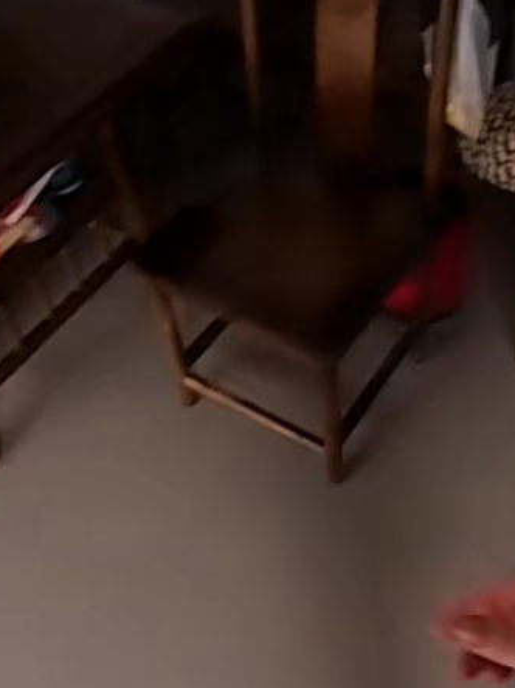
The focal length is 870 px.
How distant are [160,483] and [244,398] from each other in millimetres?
291

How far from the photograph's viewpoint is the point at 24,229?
167.2 centimetres

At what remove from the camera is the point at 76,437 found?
1931mm

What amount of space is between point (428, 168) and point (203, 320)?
59.0 centimetres

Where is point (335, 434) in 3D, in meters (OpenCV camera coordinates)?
(0.145, 0.163, 1.572)

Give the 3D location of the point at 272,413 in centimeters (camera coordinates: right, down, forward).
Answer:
(3.2, 14.0, 175.4)

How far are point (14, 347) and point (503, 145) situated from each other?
3.305 feet

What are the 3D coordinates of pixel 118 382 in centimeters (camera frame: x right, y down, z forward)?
(-29.8, 8.3, 191.6)

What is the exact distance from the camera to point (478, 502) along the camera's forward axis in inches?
69.87

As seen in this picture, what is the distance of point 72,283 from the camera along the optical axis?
5.923 ft

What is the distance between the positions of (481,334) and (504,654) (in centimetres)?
141.0

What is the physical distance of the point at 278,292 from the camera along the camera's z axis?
1.732 m

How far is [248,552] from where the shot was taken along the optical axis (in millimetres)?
1834

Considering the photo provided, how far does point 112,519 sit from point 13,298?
531 mm

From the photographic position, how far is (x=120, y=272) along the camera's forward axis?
1880 millimetres

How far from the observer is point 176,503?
189.3 centimetres

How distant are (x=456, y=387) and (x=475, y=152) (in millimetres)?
516

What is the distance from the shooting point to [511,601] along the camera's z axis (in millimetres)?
487
